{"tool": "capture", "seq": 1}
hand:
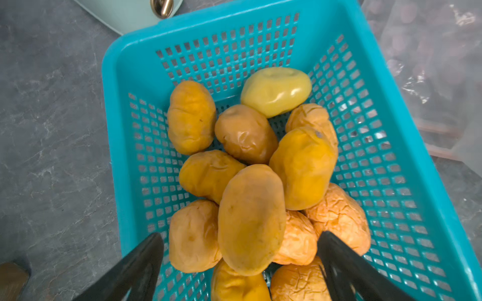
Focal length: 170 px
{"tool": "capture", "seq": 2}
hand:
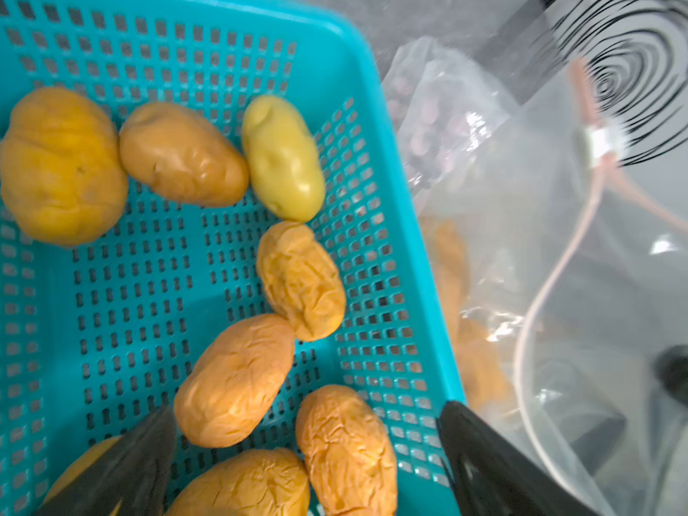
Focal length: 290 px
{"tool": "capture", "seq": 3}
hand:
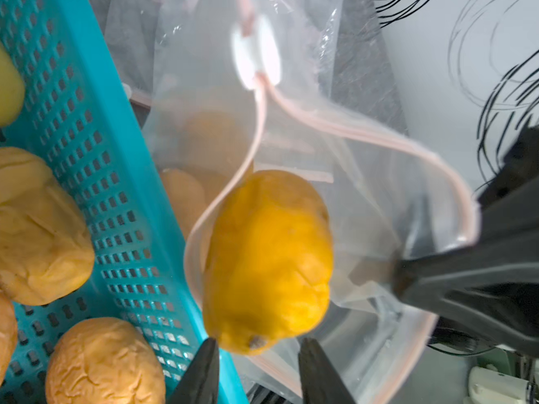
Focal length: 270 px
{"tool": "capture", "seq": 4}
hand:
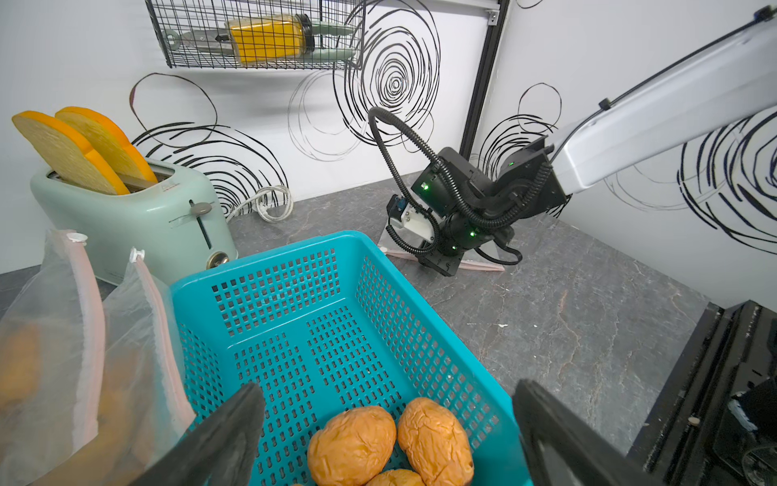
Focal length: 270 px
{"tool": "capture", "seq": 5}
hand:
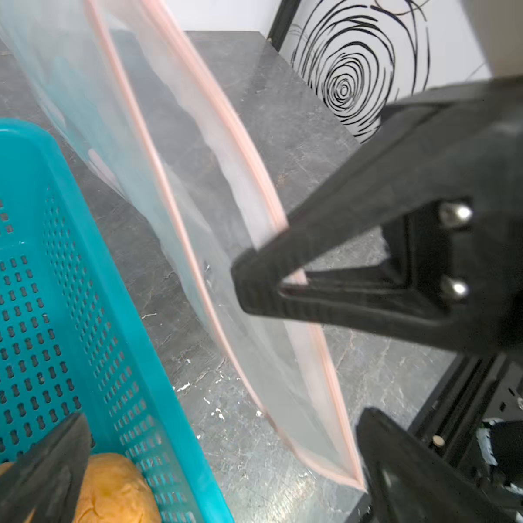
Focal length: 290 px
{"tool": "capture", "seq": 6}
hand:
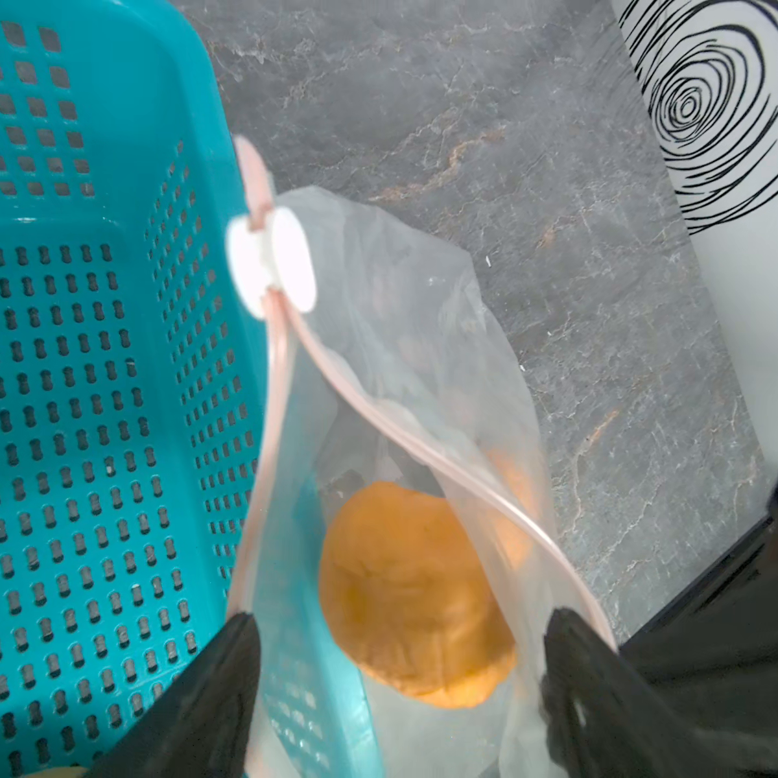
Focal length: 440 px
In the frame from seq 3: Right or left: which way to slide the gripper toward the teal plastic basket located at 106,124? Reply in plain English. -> Left, I think.
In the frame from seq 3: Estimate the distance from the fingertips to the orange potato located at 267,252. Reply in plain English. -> I estimate 3.4 cm.
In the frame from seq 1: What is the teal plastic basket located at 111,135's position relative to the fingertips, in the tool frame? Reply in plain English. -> It's 11.7 cm left, 3.1 cm up and 8.3 cm forward.
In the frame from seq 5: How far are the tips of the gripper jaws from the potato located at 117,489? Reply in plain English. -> Looks like 13.2 cm.
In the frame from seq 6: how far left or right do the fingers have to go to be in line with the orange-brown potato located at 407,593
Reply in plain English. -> Just about 0.2 cm right.
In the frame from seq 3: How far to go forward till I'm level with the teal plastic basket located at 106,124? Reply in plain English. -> Something like 7.1 cm.
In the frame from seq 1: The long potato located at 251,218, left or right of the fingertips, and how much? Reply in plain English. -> It comes to 0.9 cm right.
